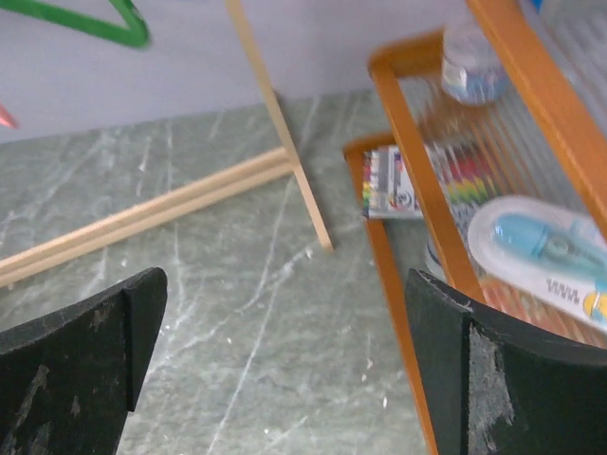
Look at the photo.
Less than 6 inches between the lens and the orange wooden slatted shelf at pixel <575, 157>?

nope

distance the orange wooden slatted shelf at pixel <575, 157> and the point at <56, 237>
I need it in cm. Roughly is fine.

65 centimeters

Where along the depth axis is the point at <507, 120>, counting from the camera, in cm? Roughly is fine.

37 centimeters

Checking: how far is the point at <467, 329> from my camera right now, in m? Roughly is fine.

0.09 meters

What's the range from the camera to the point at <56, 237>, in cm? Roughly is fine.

61 centimeters

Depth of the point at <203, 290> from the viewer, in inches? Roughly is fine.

21 inches

